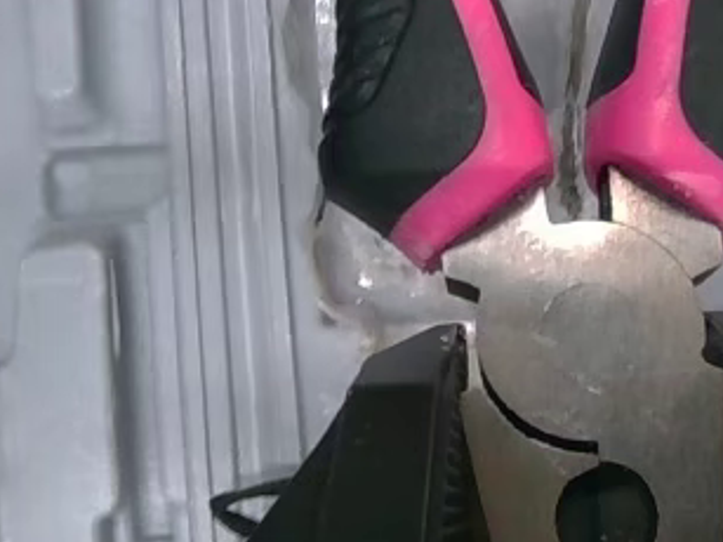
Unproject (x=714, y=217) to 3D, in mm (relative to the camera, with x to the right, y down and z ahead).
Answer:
(32, -5, 82)

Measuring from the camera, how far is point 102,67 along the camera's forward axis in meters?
0.189

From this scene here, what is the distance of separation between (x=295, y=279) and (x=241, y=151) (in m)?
0.026

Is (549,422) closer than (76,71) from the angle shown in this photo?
Yes

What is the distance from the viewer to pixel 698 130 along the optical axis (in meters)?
0.080

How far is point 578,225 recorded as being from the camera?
0.083 m

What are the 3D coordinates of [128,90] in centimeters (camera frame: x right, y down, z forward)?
(-4.5, -3.5, 18.8)

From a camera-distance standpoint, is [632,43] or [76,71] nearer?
[632,43]

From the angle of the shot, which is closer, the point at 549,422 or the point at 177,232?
the point at 549,422

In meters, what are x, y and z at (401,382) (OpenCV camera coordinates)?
(0.004, 0.009, 0.079)

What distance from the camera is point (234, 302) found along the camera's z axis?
17.5cm

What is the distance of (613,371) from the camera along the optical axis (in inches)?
3.19

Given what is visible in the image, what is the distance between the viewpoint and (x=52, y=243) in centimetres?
18.5

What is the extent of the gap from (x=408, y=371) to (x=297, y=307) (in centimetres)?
9.9

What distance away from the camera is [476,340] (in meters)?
0.084

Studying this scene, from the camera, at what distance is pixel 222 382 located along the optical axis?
174 millimetres

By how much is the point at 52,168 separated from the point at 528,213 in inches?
5.06

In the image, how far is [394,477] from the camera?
0.068 m

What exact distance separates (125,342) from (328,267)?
1.58 inches

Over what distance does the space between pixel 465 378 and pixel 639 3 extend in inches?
1.51

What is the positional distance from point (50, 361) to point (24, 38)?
64mm
